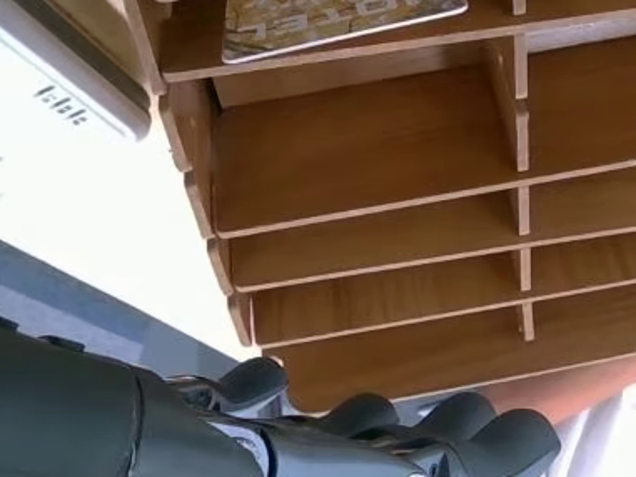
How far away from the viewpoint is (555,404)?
0.791 metres

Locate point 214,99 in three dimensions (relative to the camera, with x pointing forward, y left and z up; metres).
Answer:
(0.258, 0.036, 0.050)

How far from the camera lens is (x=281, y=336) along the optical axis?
263 millimetres

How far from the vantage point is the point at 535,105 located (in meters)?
0.242

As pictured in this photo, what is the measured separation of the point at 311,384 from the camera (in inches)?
11.07

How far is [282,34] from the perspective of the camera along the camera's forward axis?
0.534 feet

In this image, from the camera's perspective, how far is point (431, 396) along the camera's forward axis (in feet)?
0.911

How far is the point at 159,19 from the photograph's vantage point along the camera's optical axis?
0.203 metres

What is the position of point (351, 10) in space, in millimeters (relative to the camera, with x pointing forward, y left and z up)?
(165, -8, 52)

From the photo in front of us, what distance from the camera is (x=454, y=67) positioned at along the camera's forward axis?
0.849 ft

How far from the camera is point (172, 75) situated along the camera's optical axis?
0.202m
